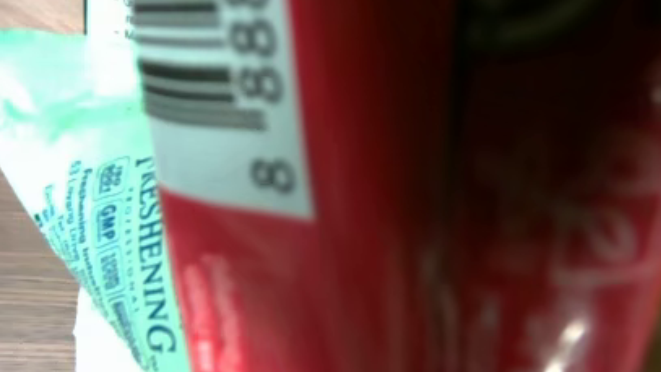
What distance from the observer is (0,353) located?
0.695 ft

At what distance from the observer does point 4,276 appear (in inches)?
8.18

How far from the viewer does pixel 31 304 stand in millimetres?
209

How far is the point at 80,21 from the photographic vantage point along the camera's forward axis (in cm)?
19.6
